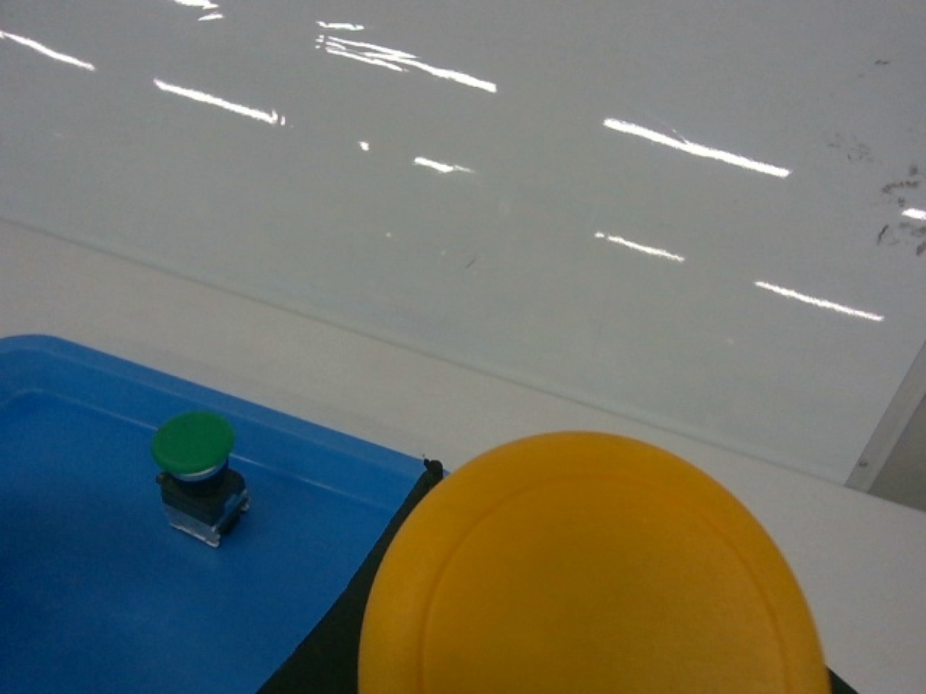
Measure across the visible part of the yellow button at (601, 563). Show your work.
Actual span ≈ 4.8 cm
Edges: (382, 563), (787, 563)
Span in the image = 787 - 382 = 405 px
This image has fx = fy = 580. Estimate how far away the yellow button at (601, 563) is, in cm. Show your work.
Distance = focal length * actual span / span in the image = 580 * 4.8 / 405 = 6.9 cm
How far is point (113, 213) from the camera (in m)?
0.509
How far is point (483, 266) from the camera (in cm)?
47.2
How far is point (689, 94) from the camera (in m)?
0.410
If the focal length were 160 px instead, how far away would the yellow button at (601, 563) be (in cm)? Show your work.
Distance = focal length * actual span / span in the image = 160 * 4.8 / 405 = 1.9 cm
